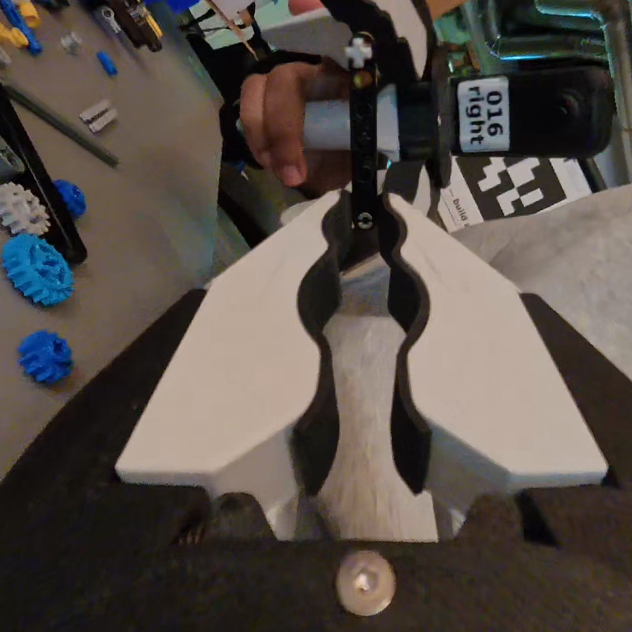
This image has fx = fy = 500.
Q1. Estimate the camera's range to the surface at (450, 225).
(A) 85.8 cm
(B) 49.4 cm
(C) 149.1 cm
(D) 259.0 cm
A1. (A)

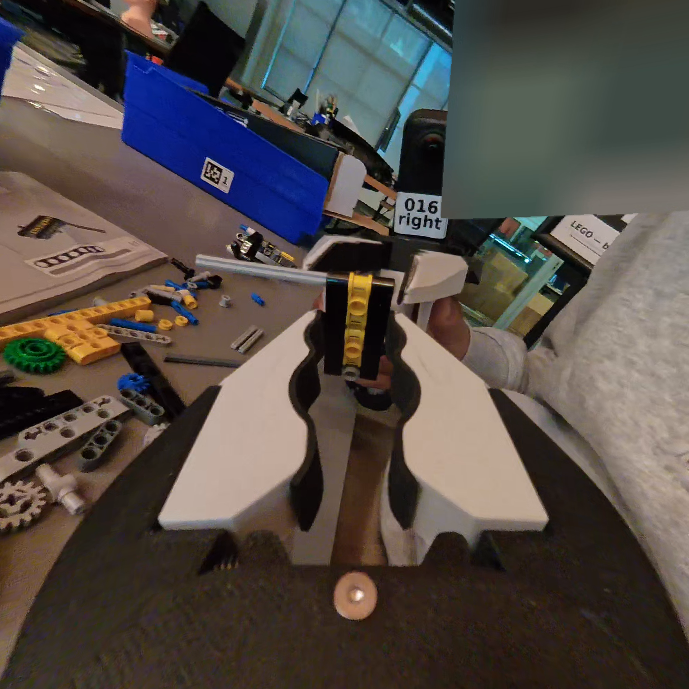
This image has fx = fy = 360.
Q2. Estimate the camera's range to the surface at (255, 346).
(A) 10.5 cm
(B) 28.6 cm
(C) 47.3 cm
(D) 17.3 cm
A2. (B)

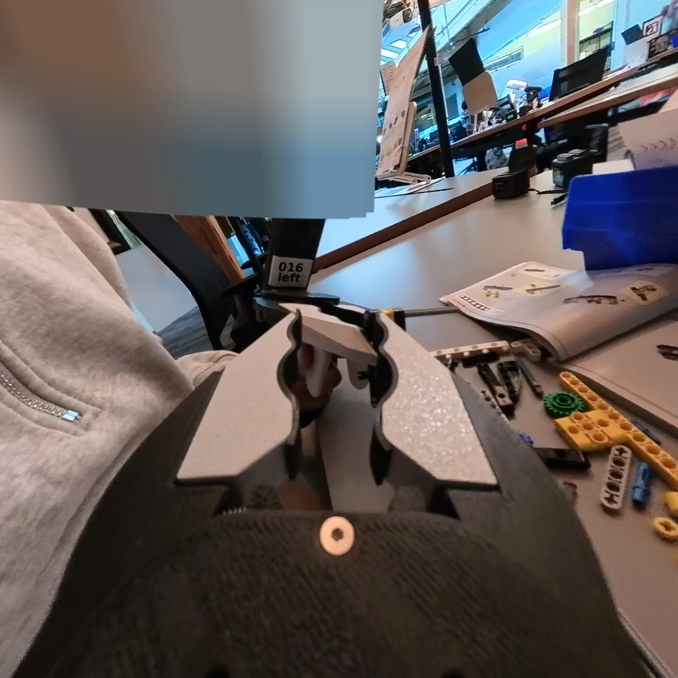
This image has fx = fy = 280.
Q3. Estimate the camera's range to the surface at (428, 466).
(A) 3.0 cm
(B) 1.4 cm
(C) 6.5 cm
A3. (C)

